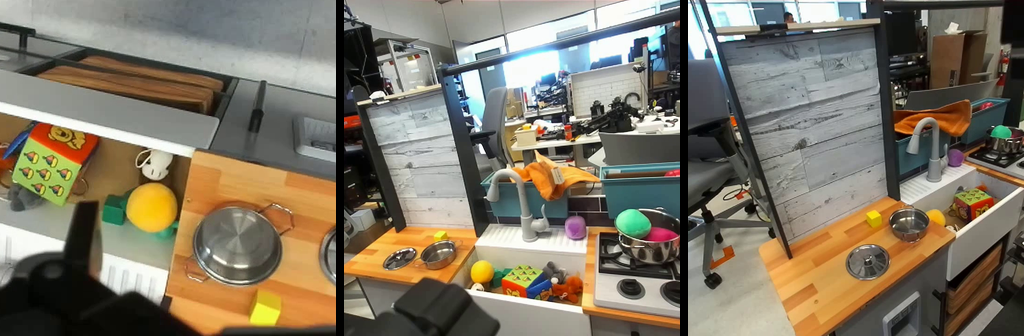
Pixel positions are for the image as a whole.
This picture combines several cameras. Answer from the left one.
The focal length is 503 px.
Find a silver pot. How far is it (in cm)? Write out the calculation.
Position in the image: (237, 245)
Edges: (237, 207), (242, 285)
Size in pixels = sqrt((242 - 237)^2 + (285 - 207)^2) = 78 px
True size ≈ 9.4 cm
Distance from the camera = focal length * true size / size in pixels = 503 * 9.4 / 78 = 60.6 cm
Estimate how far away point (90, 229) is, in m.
0.13
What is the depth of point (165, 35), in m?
1.14
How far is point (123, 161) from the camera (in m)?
0.71
